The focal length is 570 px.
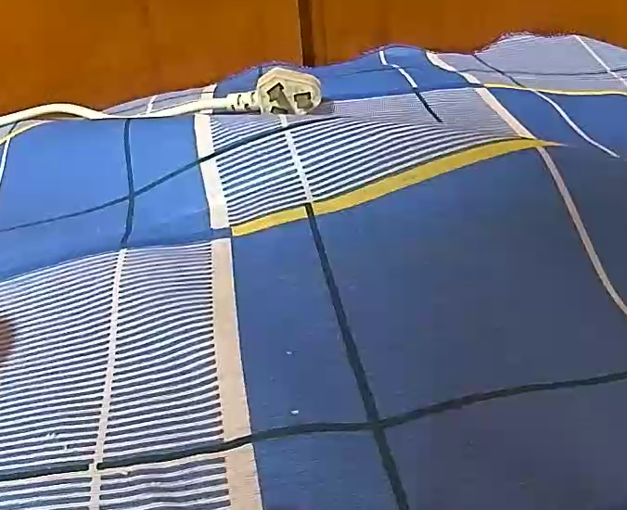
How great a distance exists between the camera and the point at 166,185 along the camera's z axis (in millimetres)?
261

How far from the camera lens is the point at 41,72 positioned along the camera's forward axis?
40.1 cm

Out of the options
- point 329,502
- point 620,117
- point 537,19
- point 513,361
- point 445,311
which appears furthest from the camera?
point 537,19

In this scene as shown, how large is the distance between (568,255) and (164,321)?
0.14 metres

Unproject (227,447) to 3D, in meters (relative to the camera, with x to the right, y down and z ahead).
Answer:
(-0.023, 0.050, 0.142)

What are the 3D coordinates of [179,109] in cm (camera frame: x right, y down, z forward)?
(-8.2, -9.3, 34.2)

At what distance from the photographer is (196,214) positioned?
24.8cm

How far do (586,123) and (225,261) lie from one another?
0.24 metres

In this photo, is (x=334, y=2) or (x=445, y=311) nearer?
(x=445, y=311)

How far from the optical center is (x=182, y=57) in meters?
0.42

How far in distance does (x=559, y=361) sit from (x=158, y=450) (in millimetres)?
119

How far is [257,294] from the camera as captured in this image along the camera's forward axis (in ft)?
0.64

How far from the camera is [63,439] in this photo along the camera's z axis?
14.8 centimetres

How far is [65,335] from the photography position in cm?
18.9

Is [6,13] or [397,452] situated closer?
[397,452]

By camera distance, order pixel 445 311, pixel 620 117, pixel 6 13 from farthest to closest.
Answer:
pixel 6 13, pixel 620 117, pixel 445 311

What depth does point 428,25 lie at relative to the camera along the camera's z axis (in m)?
0.44

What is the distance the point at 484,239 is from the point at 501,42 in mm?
313

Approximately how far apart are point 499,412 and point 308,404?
0.05 meters

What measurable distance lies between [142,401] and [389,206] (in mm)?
120

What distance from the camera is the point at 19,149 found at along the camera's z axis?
323 mm

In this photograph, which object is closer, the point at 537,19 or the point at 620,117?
the point at 620,117

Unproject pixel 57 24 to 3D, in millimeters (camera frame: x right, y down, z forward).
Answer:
(-194, -187, 385)
